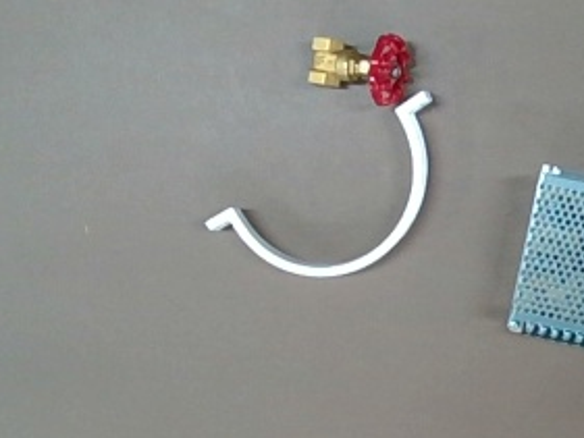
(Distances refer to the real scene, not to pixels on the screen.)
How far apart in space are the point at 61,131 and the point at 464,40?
331 mm

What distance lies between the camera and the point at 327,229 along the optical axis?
644mm

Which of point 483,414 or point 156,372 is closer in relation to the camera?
point 483,414

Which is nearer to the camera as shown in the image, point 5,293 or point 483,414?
point 483,414

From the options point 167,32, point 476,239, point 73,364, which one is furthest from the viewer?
point 73,364

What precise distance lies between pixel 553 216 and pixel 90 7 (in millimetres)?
395

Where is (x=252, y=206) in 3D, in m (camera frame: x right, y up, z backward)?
(-0.029, 0.009, -0.659)

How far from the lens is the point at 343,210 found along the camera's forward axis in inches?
25.15

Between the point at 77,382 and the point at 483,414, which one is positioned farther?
the point at 77,382

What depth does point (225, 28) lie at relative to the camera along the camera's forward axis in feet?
2.14

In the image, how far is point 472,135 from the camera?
0.61m

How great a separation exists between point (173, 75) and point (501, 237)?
0.29 metres

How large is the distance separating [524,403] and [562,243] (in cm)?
13.9

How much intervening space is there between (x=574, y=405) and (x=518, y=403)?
44 mm

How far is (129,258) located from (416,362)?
0.25 meters

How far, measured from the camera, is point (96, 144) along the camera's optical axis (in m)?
0.69

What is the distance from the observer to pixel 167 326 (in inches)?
27.09

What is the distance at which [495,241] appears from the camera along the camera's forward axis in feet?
1.99

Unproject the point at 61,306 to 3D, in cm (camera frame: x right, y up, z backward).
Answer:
(-18.9, -7.5, -71.2)

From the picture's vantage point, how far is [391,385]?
64.0 centimetres

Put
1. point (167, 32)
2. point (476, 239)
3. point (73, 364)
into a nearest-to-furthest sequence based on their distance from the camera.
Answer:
1. point (476, 239)
2. point (167, 32)
3. point (73, 364)

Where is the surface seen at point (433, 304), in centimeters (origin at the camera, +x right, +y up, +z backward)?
(11.1, -6.7, -62.5)

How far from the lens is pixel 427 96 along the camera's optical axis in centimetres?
59.4
